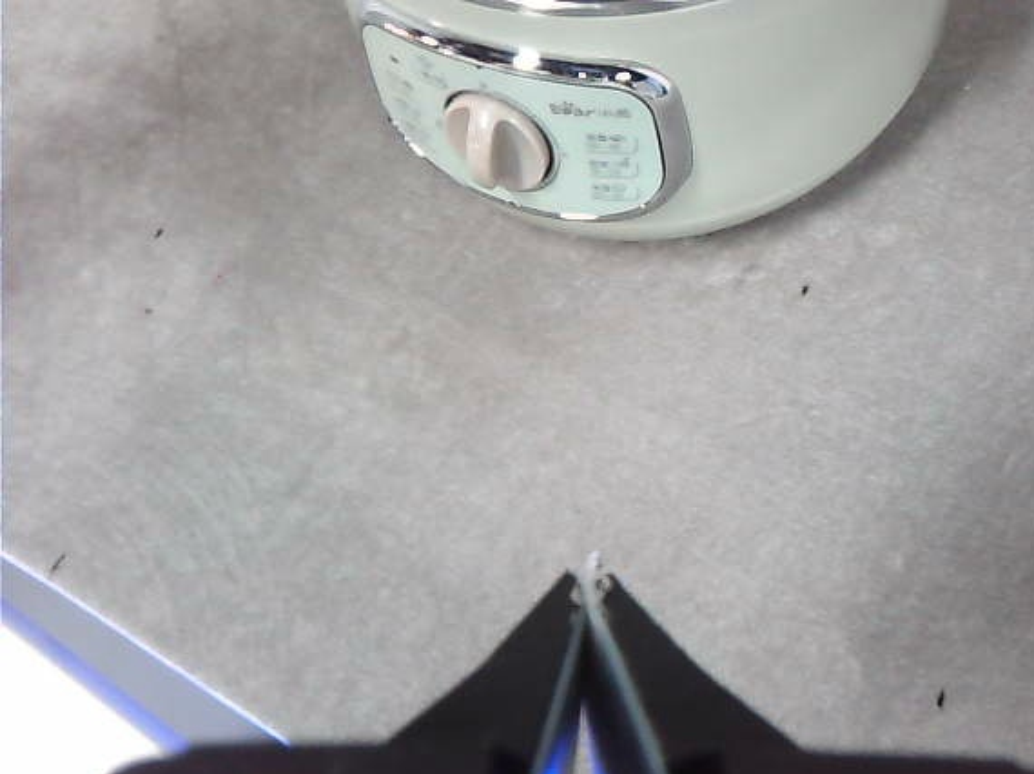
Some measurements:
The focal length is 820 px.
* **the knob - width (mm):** 26
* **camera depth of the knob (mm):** 273
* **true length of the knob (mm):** 39
